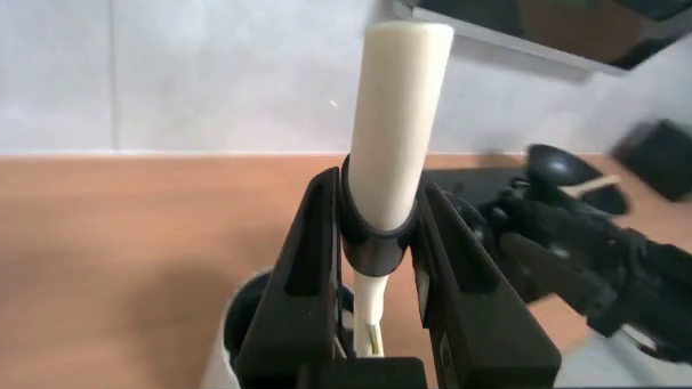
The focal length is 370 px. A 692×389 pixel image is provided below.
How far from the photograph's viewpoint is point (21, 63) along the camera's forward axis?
0.56m

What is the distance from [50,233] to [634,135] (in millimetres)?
1695

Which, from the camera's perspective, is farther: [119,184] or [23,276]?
[119,184]

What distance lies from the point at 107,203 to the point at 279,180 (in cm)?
31.2

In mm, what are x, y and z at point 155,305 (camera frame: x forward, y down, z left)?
(521, 156, 267)

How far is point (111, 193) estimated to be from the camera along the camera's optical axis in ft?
2.09

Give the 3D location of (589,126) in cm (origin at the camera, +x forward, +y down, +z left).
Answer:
(118.2, -21.7, -77.3)

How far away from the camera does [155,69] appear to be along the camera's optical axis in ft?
2.15

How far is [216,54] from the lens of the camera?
68.2 cm

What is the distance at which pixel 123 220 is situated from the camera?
608mm

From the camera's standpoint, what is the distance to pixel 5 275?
47.8 centimetres

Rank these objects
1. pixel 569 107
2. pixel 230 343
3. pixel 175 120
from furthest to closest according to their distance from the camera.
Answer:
pixel 569 107, pixel 175 120, pixel 230 343

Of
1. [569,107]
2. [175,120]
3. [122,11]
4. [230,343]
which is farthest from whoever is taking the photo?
[569,107]

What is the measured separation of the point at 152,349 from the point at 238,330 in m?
0.23

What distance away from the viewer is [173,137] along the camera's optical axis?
76.6cm

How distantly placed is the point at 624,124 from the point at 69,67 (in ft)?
5.04

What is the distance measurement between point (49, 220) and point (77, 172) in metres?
0.11

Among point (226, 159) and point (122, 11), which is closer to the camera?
point (122, 11)

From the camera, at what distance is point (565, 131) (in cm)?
115.0

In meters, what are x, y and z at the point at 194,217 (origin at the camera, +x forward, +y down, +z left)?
(0.663, 0.041, 0.269)

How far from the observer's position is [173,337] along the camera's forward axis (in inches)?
19.60

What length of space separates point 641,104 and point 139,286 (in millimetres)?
1480

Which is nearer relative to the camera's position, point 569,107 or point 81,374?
point 81,374
